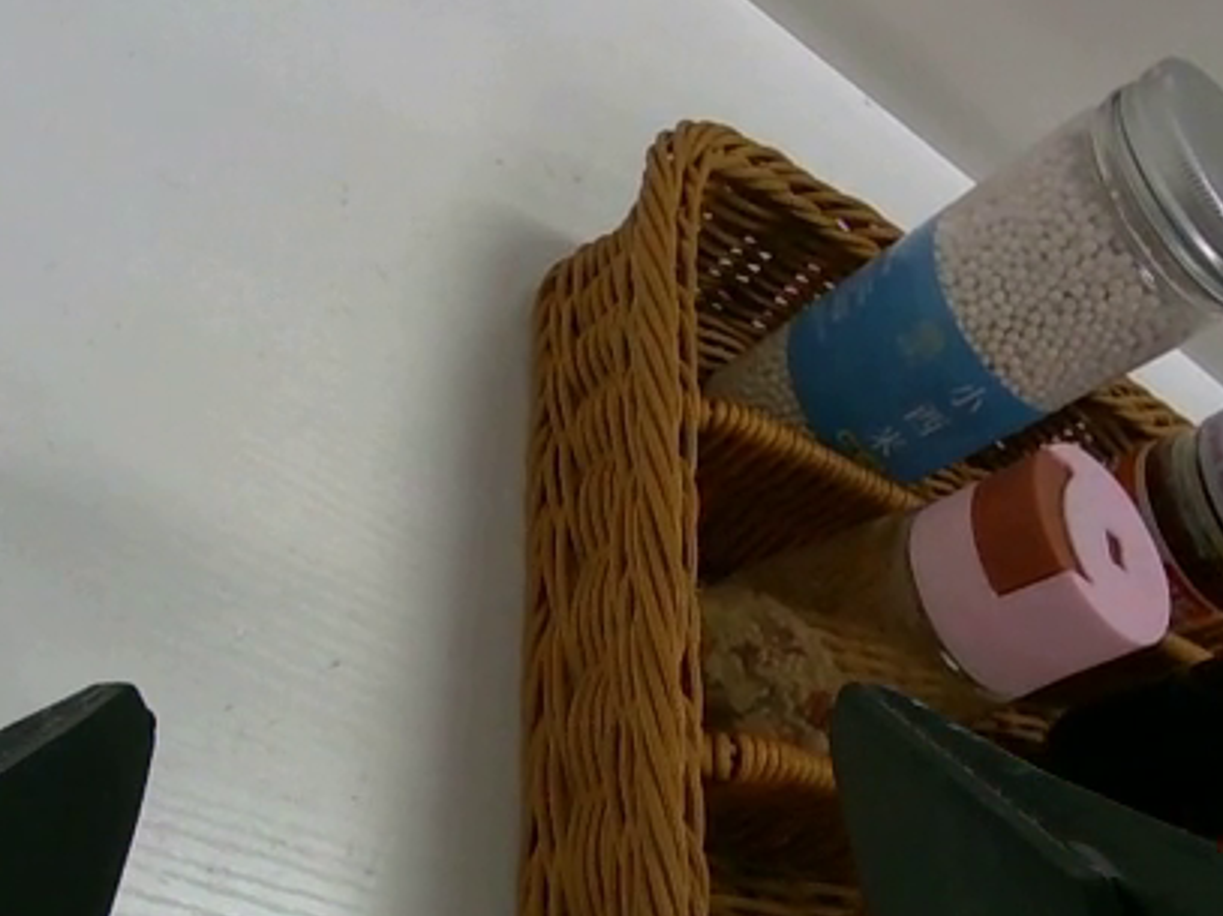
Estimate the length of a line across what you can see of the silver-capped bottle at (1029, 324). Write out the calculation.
True size ≈ 5.6 cm
Edges: (953, 205), (1076, 397)
Size in the image = √((1076 − 953)² + (397 − 205)²) = 228 px
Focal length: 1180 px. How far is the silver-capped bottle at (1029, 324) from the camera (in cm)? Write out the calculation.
Distance = focal length × true size / size in the image = 1180 × 5.6 / 228 = 29.0 cm
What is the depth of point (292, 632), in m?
0.263
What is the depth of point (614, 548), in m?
0.265
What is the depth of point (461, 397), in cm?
31.9
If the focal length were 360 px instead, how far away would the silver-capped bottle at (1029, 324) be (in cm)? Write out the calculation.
Distance = focal length × true size / size in the image = 360 × 5.6 / 228 = 8.8 cm
